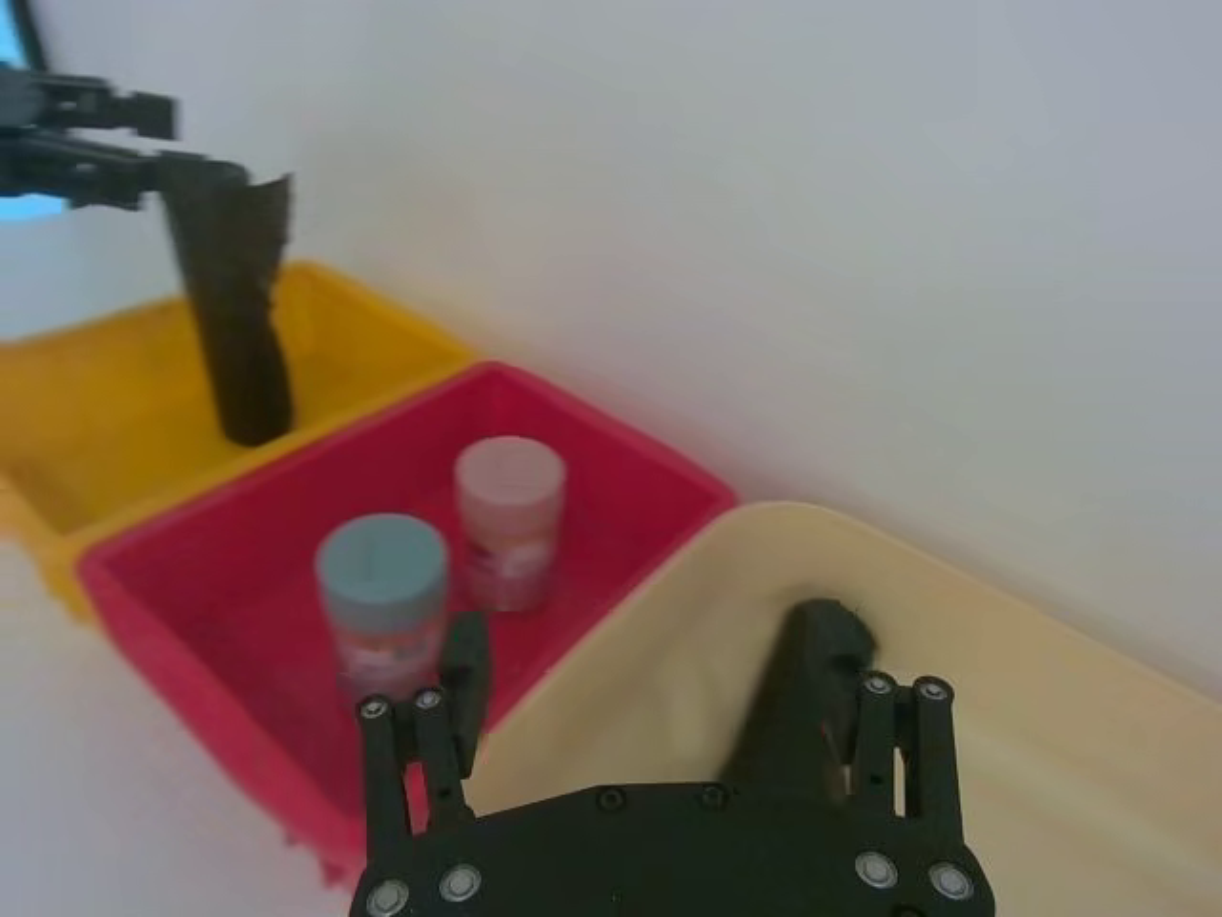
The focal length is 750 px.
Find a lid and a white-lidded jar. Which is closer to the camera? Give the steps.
Lid: at (379, 568), depth ≈ 29.0 cm
White-lidded jar: at (506, 476), depth ≈ 34.4 cm
Compare the depths: 29.0 < 34.4
Closer: lid
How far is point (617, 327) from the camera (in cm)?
44.6
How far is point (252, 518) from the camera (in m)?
0.362
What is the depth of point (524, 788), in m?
0.287
